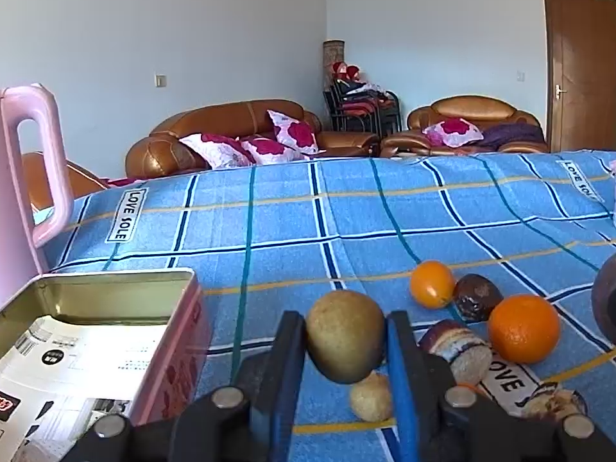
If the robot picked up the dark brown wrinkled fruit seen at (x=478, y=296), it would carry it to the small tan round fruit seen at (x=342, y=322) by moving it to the left in the frame.
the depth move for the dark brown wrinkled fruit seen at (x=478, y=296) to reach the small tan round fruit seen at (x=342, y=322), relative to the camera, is closer
